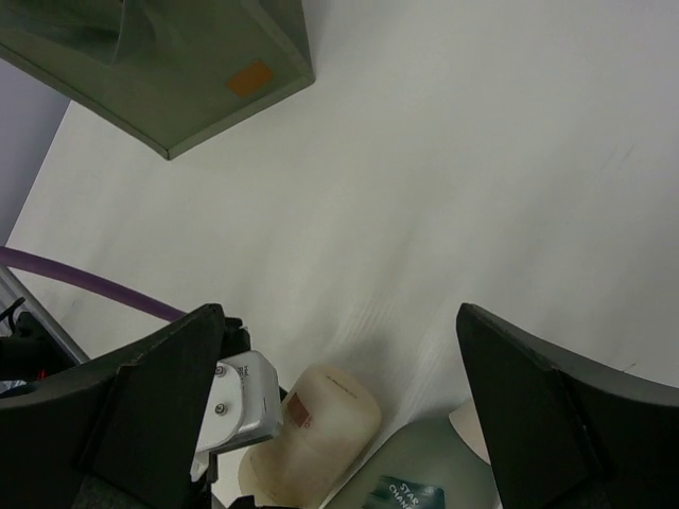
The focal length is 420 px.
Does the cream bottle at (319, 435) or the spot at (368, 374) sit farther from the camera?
The spot at (368, 374)
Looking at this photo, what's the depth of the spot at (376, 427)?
Approx. 33.4 centimeters
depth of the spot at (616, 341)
Approx. 29.5 centimeters
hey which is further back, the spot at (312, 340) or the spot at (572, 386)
The spot at (312, 340)
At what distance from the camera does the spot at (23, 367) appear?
Approx. 58.7 centimeters
